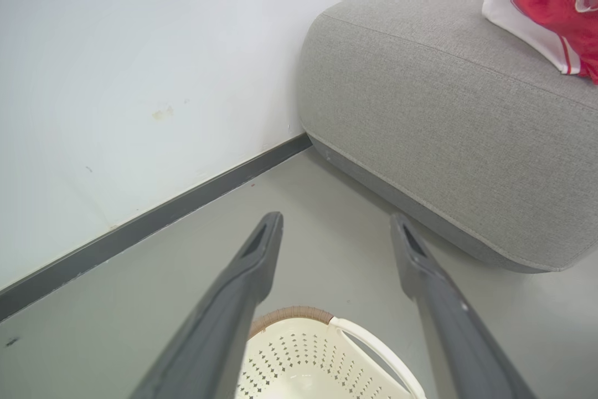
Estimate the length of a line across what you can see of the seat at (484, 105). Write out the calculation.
Physical span ≈ 31.8 cm
Edge pixels: (459, 246), (498, 28)
Span in pixels = √((498 − 459)² + (246 − 28)²) = 221 px
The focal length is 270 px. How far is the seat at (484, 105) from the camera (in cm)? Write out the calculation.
Depth = focal length × physical span / span in pixels = 270 × 31.8 / 221 = 38.9 cm
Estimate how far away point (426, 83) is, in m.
0.354
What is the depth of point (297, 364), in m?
0.361
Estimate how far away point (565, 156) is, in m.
0.286
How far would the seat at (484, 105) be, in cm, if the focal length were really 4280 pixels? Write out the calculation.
Depth = focal length × physical span / span in pixels = 4280 × 31.8 / 221 = 615.9 cm
